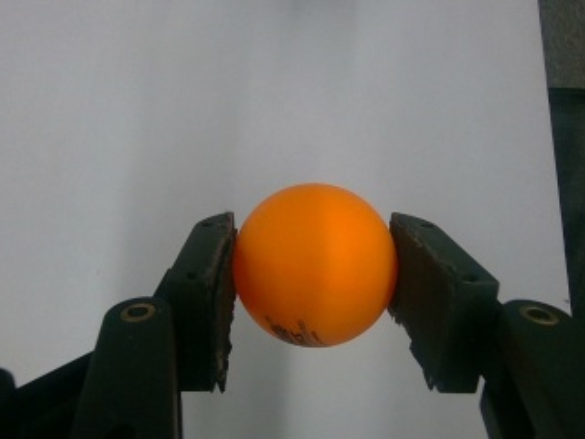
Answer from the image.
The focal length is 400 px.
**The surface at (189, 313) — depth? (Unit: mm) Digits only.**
69

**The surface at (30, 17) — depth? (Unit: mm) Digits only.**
288

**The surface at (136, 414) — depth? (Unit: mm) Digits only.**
47

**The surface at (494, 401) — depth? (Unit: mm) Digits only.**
66

